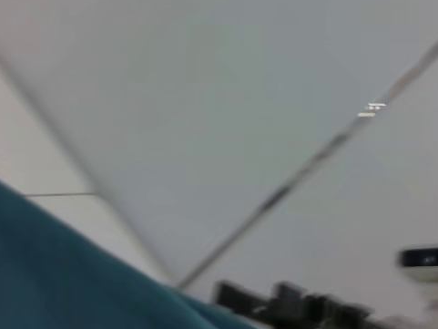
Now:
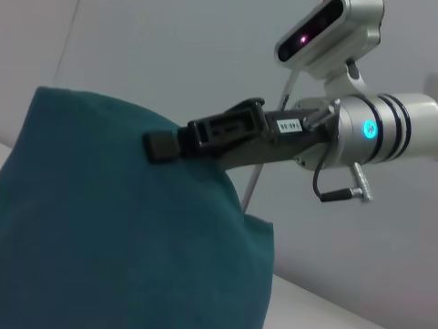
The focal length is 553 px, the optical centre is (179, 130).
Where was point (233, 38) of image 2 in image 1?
[275, 78]
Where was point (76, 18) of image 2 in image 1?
out of view
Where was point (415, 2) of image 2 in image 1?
out of view
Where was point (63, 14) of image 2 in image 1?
out of view
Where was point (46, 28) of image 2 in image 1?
out of view
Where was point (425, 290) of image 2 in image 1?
out of view
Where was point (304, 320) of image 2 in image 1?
out of view
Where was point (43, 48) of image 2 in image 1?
out of view
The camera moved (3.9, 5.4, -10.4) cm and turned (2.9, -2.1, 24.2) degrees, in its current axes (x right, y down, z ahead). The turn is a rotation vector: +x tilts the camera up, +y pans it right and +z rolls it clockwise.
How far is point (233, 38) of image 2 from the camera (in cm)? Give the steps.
Same point in image 1: (275, 78)
Lens distortion: small
Without the rotation = (275, 78) rotated by (-2.9, 2.1, -24.2) degrees = (271, 66)
Disparity in x = 271 - 233 = 38 px
Pixels from centre = 271 - 179 = 92 px
Depth = (focal length × move right - pixels from centre × move ahead) / disparity = (553 × 3.9 - 92 × (-10.4)) / 38 = (2156.7 - (-956.8)) / 38 = 3113.5 / 38 = 81.9 cm
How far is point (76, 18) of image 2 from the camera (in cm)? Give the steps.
Same point in image 1: out of view, so can't triangulate
Depth ≈ 92.0 cm
